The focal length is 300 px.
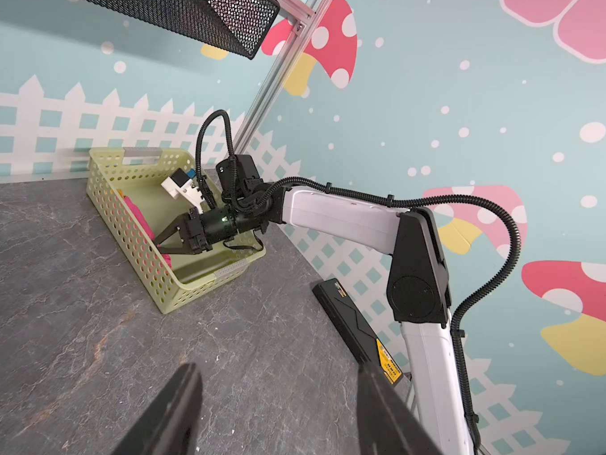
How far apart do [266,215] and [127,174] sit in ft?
0.99

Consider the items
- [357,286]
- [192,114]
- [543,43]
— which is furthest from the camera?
[357,286]

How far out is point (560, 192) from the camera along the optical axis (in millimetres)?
575

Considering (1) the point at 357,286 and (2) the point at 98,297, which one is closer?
(2) the point at 98,297

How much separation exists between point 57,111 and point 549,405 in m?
1.04

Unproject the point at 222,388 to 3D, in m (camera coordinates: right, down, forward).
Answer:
(-0.121, 0.221, 0.447)

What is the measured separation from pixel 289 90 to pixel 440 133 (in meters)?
0.39

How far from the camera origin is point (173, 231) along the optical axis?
19.90 inches

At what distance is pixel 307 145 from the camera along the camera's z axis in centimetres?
78.8

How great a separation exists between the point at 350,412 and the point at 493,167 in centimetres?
50.9

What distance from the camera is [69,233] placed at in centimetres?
44.5

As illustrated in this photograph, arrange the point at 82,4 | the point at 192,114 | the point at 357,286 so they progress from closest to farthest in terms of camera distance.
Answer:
the point at 82,4
the point at 192,114
the point at 357,286

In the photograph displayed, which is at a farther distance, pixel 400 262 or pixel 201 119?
pixel 201 119

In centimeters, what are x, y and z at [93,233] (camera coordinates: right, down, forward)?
(-35.0, 1.0, 46.9)

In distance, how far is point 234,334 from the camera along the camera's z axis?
1.698ft

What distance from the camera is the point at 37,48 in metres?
0.38

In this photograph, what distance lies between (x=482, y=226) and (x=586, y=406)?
356 millimetres

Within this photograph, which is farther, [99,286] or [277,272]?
[277,272]

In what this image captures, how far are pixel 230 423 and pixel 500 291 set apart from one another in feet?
1.86

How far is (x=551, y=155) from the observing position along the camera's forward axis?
0.57m

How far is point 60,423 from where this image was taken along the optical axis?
31.1cm

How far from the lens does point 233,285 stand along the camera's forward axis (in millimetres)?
589

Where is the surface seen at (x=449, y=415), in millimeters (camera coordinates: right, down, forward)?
(167, 203, 375)
